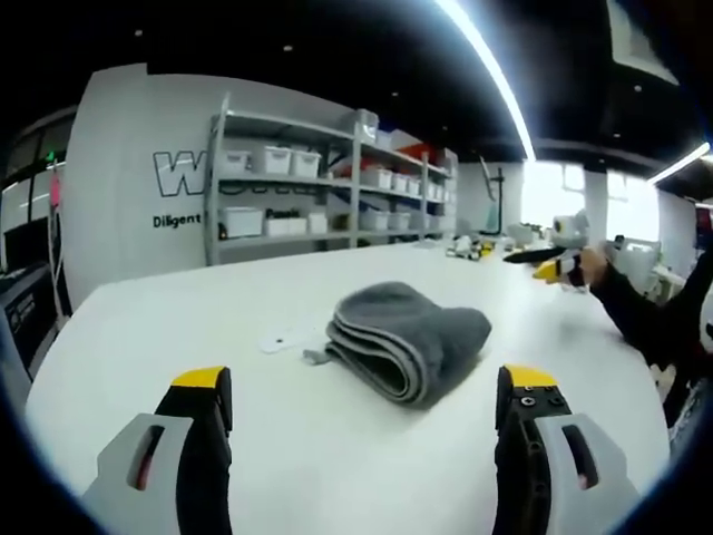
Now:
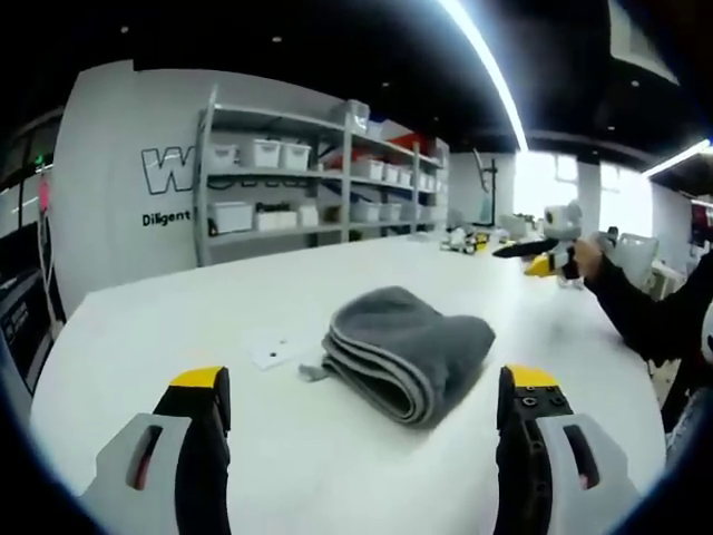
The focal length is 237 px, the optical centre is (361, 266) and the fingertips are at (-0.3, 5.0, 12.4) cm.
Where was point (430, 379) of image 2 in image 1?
[424, 356]
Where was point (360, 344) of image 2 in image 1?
[361, 328]
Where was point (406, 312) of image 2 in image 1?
[406, 303]
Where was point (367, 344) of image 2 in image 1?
[367, 327]
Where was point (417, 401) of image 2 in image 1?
[411, 378]
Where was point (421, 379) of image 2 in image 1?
[416, 356]
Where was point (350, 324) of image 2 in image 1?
[353, 312]
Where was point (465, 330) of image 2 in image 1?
[462, 319]
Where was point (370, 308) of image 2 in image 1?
[373, 298]
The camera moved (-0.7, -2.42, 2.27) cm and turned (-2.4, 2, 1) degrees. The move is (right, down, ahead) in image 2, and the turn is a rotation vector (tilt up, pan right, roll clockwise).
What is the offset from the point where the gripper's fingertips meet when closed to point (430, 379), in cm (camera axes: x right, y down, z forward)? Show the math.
Match in image 1: (424, 356)
Lens distortion: too large to triangulate
Estimated depth ≈ 18.0 cm
Right of the camera ≈ 5.9 cm
Down from the camera ≈ 9.5 cm
From the fingertips = (right, down, depth) − fingertips = (5.9, 9.5, 18.0) − (-0.3, 5.0, 12.4) = (6.2, 4.5, 5.6) cm
Is that point where the fingertips would close? no
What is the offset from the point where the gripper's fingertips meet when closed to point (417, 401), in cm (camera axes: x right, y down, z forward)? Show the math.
Match in image 1: (411, 378)
Lens distortion: too large to triangulate
Estimated depth ≈ 17.3 cm
Right of the camera ≈ 4.7 cm
Down from the camera ≈ 11.4 cm
From the fingertips = (right, down, depth) − fingertips = (4.7, 11.4, 17.3) − (-0.3, 5.0, 12.4) = (5.0, 6.4, 4.9) cm
Is that point where the fingertips would close? no
